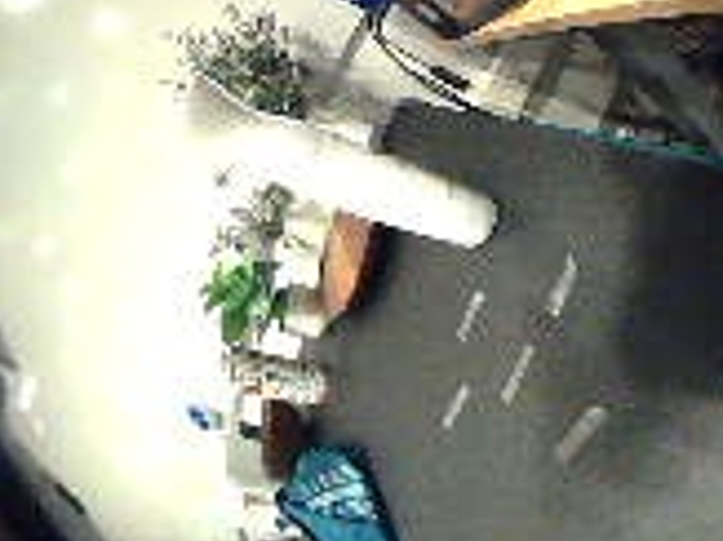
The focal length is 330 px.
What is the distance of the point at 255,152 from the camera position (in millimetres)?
239

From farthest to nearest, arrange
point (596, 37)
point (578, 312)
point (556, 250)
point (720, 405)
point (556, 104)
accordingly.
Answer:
point (556, 104), point (596, 37), point (556, 250), point (578, 312), point (720, 405)

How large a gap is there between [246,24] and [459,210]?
22.73 inches

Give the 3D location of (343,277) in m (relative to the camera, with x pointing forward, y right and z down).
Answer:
(0.543, -0.027, 0.010)

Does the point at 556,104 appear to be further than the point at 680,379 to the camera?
Yes

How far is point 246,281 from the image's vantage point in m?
0.618

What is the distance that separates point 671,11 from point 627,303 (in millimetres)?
250

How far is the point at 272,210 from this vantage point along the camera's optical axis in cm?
71.7

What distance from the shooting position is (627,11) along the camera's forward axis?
0.535 ft

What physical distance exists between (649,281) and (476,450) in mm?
195

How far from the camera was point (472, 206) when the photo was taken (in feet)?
0.856

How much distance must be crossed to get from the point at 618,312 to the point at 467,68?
2.397ft

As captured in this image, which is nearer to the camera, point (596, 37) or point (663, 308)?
point (663, 308)

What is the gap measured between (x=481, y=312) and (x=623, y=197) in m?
0.153

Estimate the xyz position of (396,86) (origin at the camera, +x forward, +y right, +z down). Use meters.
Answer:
(0.701, 0.053, -0.408)

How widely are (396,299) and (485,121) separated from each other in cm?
24.1

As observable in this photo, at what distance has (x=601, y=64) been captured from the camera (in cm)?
68.1

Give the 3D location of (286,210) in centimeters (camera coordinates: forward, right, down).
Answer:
(74.3, -16.1, -11.5)

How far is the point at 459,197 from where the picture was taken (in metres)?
0.260

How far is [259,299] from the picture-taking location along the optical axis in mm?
600

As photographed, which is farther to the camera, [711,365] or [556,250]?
[556,250]

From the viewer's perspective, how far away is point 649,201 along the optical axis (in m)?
0.136

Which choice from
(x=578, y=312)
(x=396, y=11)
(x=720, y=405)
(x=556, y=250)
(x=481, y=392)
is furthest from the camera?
(x=396, y=11)
